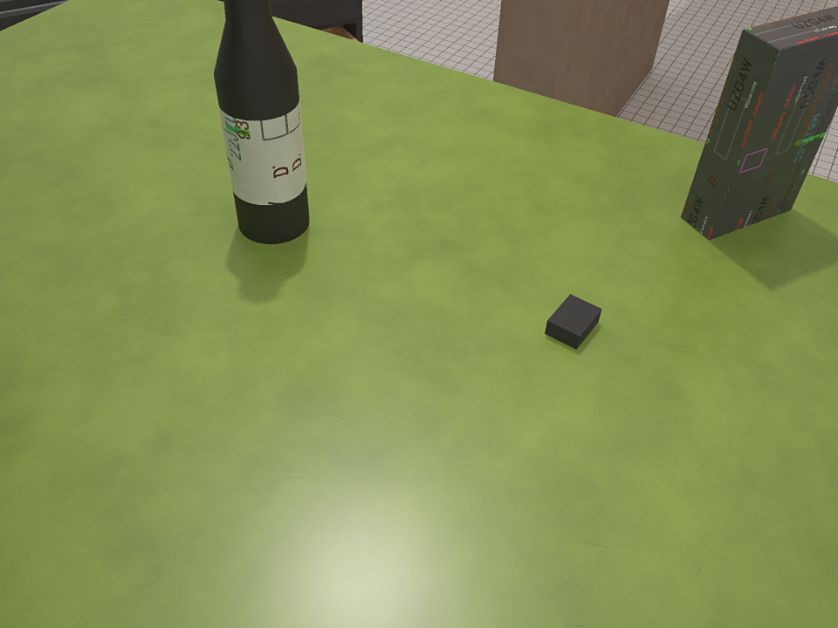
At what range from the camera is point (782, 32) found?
56.6 cm

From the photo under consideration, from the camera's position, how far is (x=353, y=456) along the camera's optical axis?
49.9 cm

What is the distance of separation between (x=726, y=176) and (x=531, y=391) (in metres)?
0.250

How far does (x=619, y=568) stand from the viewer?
44.9cm

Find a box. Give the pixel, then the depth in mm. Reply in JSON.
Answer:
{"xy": [766, 124], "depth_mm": 597}

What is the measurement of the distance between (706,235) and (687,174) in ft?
0.313

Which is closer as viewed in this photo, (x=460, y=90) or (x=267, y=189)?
(x=267, y=189)

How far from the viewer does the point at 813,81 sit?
590mm

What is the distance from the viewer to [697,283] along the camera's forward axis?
62.8cm

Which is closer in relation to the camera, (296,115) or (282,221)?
(296,115)

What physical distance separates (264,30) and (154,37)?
438mm

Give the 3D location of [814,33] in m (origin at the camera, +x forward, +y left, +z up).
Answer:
(0.567, -0.286, 0.203)

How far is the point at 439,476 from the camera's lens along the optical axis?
1.607 feet

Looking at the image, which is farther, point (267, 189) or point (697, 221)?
point (697, 221)

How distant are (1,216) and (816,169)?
1.788 m

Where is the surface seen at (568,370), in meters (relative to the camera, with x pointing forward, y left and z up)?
(0.557, -0.106, -0.040)

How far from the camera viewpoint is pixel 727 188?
24.80 inches

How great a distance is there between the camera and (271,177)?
0.601 m
